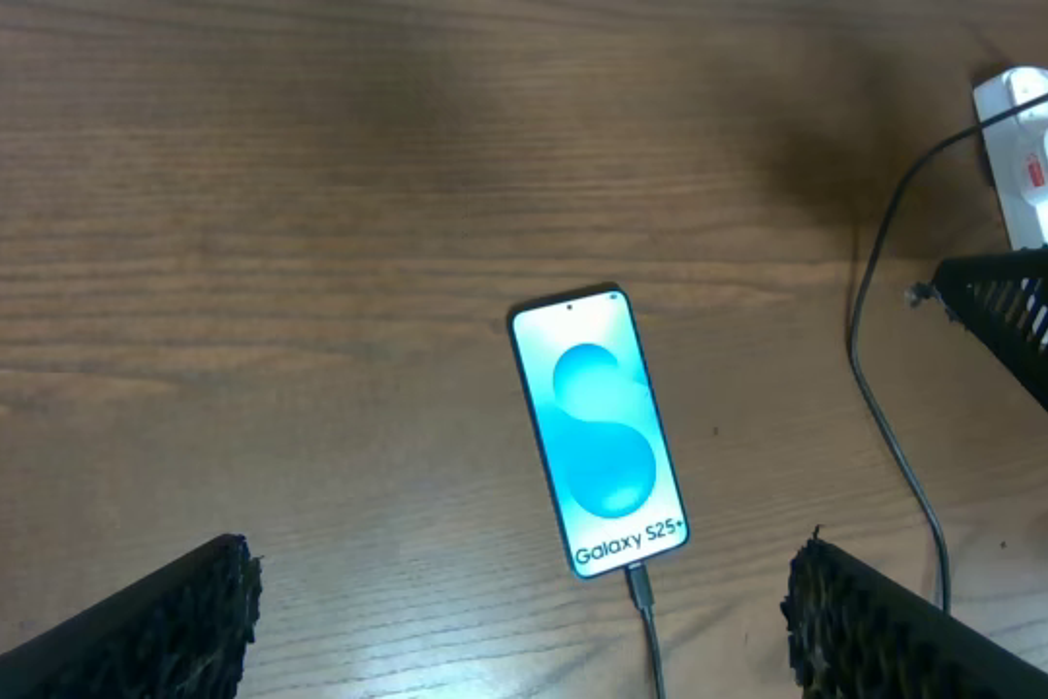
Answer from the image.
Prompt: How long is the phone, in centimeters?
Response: About 16.1 cm

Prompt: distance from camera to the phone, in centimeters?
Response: About 36.5 cm

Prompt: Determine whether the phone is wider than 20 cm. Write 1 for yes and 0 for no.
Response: 0

